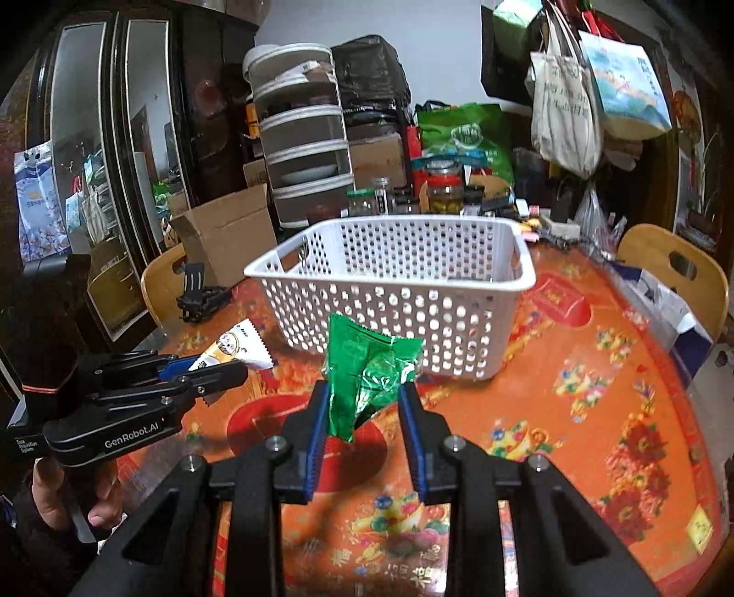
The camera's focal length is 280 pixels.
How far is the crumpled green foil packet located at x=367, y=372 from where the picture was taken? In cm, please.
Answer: It's roughly 13.8 cm from the lens.
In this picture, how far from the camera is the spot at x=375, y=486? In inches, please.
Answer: Its depth is about 8.1 in.
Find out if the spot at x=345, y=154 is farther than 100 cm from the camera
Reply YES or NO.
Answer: NO
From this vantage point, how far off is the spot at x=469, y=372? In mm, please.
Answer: Roughly 269 mm.
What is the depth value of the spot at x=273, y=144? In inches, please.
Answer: 24.5 in or so.
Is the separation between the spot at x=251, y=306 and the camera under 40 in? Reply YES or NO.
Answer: YES
